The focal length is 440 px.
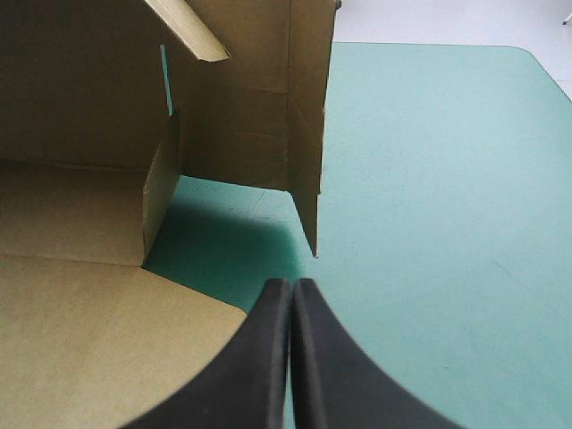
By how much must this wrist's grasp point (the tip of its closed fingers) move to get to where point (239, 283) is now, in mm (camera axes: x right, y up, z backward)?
(-36, -36, -214)

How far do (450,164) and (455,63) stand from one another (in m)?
0.269

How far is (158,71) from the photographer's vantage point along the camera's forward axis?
0.328 m

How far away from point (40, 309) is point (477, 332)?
1.007ft

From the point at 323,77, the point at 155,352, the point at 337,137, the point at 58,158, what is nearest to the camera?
the point at 323,77

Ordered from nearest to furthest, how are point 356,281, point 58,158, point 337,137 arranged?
point 356,281 → point 58,158 → point 337,137

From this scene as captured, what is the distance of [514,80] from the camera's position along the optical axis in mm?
616

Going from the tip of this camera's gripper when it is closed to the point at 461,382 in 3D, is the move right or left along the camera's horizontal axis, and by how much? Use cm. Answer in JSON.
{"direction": "right", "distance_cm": 11.1}

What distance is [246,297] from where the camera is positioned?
0.326m

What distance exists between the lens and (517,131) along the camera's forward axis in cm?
51.4

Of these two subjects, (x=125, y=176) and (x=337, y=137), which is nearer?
(x=125, y=176)

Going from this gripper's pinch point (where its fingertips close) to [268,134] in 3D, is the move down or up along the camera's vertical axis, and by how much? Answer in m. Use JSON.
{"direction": "up", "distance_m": 0.078}

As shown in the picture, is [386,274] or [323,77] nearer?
[323,77]

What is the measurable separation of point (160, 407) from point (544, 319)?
1.092ft

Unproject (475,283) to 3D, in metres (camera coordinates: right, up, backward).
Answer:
(0.147, -0.069, -0.343)

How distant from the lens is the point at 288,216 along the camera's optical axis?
39.5cm

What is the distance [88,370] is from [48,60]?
224 millimetres

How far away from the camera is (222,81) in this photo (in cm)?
31.5

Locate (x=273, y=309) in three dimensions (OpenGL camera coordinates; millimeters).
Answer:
(-2, -26, -98)

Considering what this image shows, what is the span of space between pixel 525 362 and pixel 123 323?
0.891 ft

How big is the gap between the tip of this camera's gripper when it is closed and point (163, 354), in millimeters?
200

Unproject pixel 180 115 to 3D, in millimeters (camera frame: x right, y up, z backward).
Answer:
(-83, 62, -352)

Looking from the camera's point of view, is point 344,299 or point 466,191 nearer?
point 344,299

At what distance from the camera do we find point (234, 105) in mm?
329

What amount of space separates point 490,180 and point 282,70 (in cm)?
26.0

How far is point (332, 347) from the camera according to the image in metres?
0.084

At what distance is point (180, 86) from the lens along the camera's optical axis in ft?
1.085
